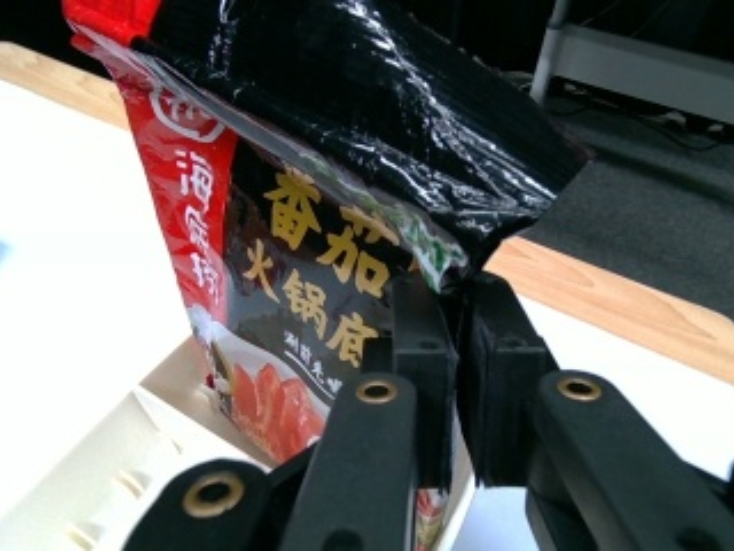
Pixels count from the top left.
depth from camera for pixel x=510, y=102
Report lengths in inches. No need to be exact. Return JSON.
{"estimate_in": 3}

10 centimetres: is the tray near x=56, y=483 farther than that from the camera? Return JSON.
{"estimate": true}

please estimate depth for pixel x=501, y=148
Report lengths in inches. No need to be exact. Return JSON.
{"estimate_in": 3}

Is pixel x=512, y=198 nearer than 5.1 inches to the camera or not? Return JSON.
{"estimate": true}

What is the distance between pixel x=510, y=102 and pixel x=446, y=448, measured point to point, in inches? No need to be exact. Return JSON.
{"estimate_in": 2}

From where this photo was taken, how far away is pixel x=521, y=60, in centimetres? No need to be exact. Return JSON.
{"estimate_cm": 188}

